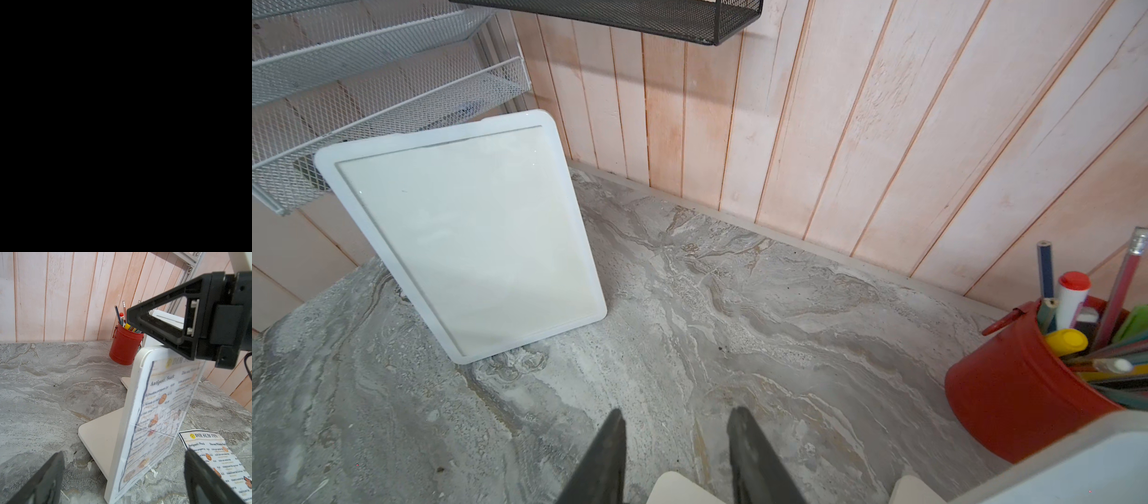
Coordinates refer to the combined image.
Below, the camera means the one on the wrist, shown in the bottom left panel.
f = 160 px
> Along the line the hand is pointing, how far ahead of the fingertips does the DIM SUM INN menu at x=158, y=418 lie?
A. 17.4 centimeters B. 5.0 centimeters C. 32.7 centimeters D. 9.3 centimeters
D.
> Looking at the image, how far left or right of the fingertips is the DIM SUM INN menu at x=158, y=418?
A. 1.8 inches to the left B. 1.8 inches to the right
B.
